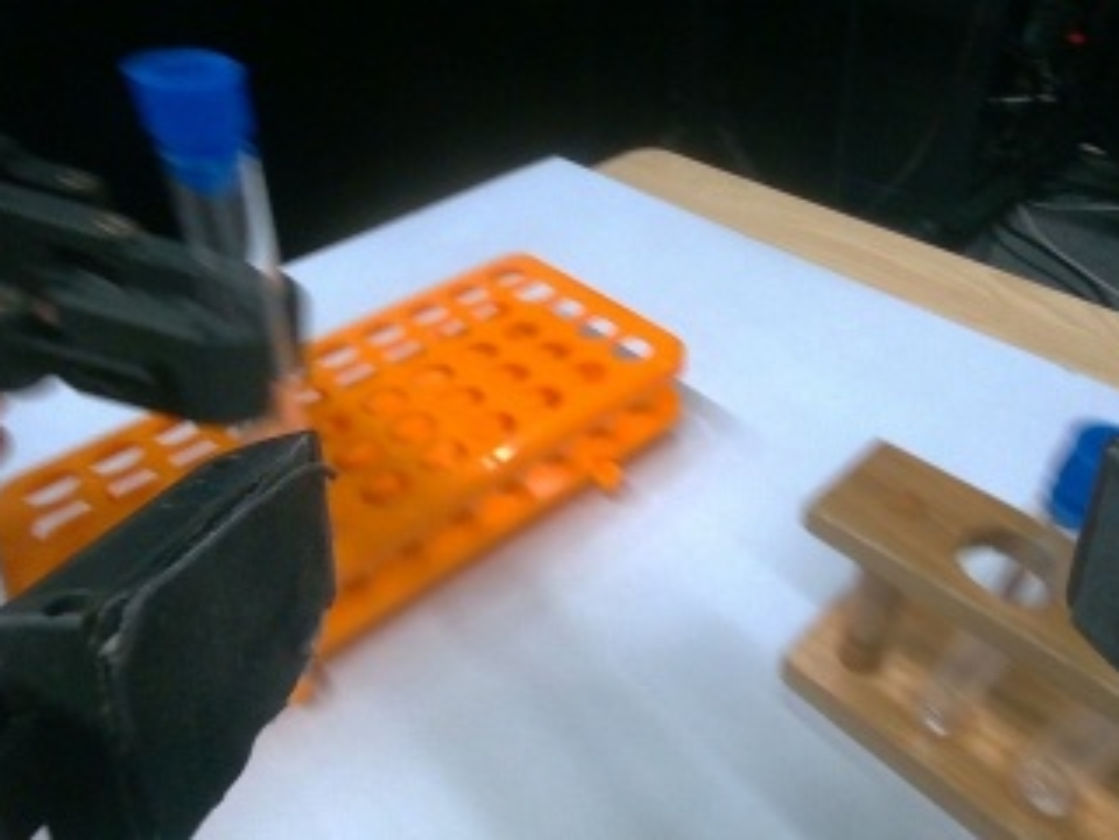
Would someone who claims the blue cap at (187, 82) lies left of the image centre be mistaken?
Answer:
No
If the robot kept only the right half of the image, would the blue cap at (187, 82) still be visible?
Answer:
No
